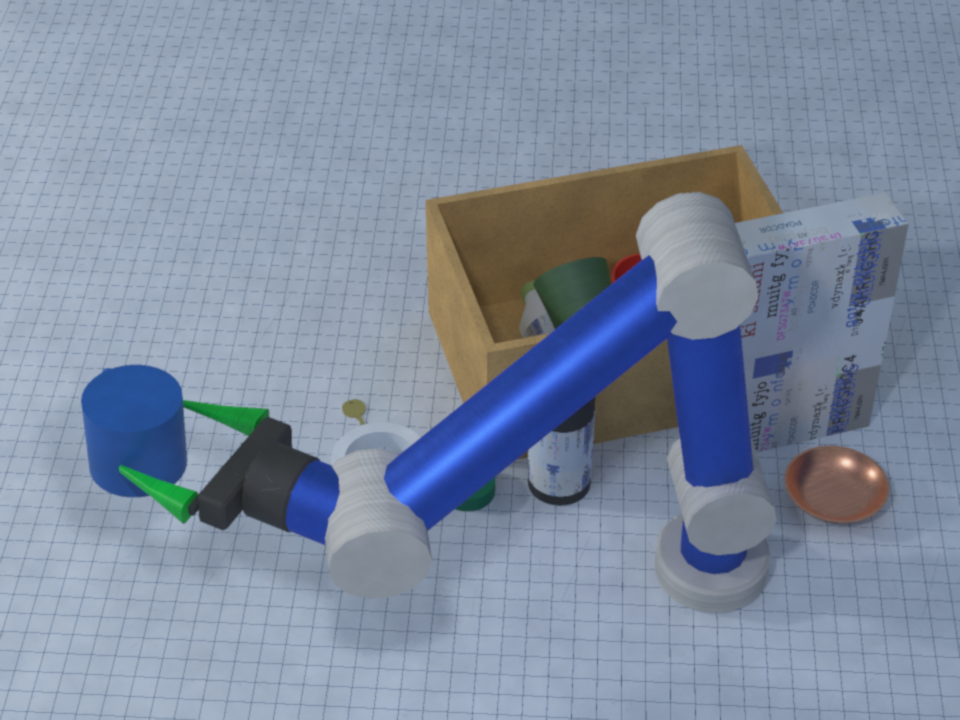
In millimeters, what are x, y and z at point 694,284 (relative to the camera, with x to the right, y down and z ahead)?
(184, -65, 1649)

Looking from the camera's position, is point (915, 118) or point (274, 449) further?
point (915, 118)

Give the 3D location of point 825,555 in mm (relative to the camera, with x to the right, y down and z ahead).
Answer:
(361, 204, 2010)

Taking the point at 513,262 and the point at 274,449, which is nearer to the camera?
the point at 274,449

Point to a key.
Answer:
(354, 409)

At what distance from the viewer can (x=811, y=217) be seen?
6.403ft

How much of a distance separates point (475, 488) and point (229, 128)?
102.4 cm

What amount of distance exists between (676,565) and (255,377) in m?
0.55

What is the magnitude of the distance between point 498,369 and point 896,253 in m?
0.42

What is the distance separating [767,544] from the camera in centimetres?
197.9

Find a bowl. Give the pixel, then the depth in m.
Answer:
(836, 484), 2.078 m

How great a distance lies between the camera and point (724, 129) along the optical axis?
254.4 cm

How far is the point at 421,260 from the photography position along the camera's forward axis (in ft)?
7.72

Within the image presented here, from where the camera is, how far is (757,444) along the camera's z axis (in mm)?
2108

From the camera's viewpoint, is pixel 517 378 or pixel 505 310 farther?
pixel 505 310

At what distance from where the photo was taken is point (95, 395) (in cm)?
172.9

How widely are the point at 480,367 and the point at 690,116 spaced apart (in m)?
0.69

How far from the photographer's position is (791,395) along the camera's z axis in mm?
2069

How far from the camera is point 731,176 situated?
2255mm
